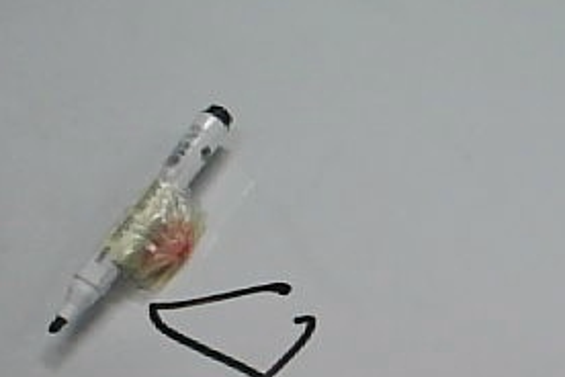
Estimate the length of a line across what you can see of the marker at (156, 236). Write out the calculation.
Real span ≈ 3.5 cm
Edge pixels: (127, 213), (187, 260)
Apparent span = √((187 − 127)² + (260 − 213)²) = 76 px
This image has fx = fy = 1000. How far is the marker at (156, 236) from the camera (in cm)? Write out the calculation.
Distance = focal length × real span ÷ apparent span = 1000 × 3.5 ÷ 76 = 46.1 cm
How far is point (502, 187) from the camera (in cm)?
44.0
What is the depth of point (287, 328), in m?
0.426
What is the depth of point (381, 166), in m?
0.463
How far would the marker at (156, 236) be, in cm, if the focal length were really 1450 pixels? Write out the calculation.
Distance = focal length × real span ÷ apparent span = 1450 × 3.5 ÷ 76 = 66.8 cm
